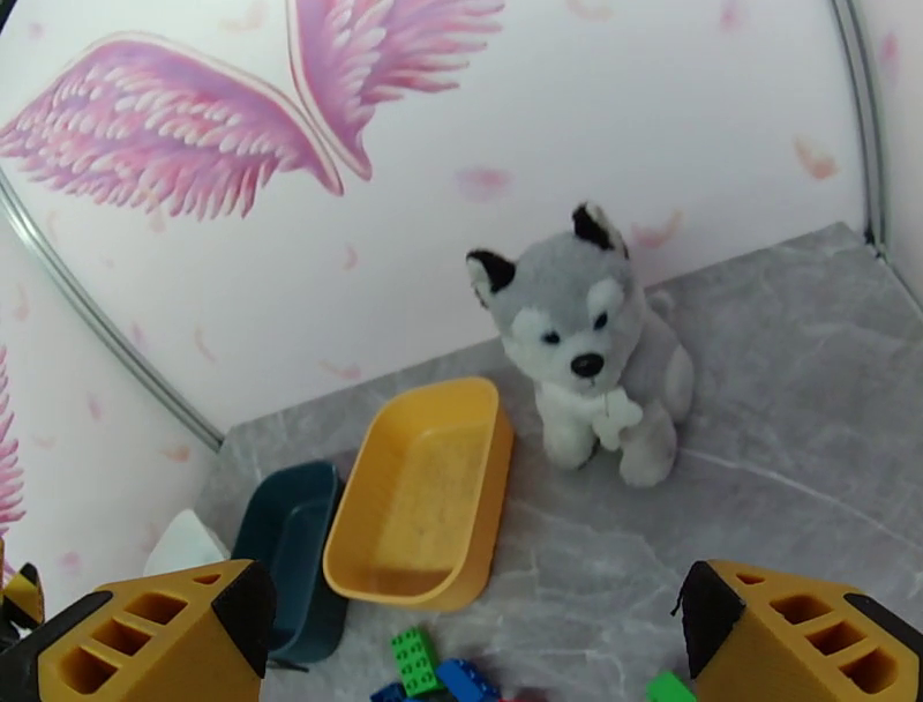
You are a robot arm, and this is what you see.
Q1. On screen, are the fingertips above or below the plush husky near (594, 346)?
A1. below

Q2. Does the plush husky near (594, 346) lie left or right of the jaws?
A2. right

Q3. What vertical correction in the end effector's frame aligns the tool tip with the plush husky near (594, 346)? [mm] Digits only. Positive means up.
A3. -52

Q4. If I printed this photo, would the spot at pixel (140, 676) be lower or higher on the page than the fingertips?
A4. lower

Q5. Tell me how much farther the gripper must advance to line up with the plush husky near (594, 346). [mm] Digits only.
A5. 218

